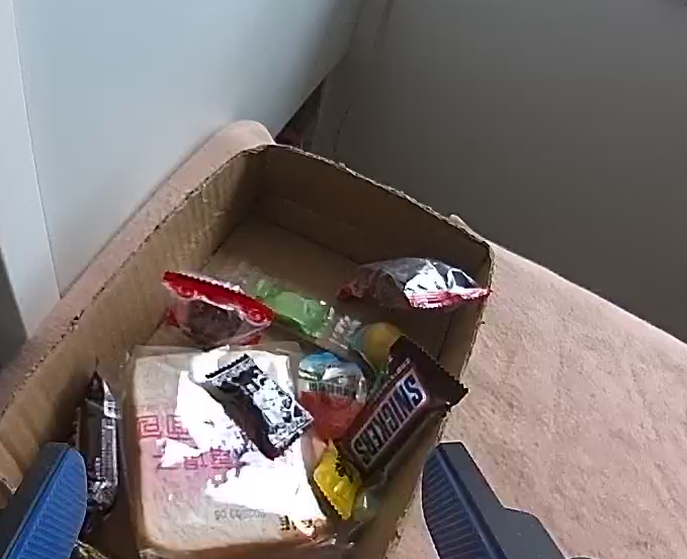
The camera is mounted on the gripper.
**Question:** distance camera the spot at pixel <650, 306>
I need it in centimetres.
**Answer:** Its depth is about 95.8 centimetres.

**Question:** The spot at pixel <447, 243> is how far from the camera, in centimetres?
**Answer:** It's about 37.7 centimetres away.

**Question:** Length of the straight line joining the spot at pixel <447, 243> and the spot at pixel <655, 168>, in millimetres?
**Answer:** Around 582 millimetres.

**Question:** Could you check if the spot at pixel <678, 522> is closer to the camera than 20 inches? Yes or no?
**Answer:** Yes.

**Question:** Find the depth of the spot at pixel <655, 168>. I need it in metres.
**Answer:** Maybe 0.796 metres.

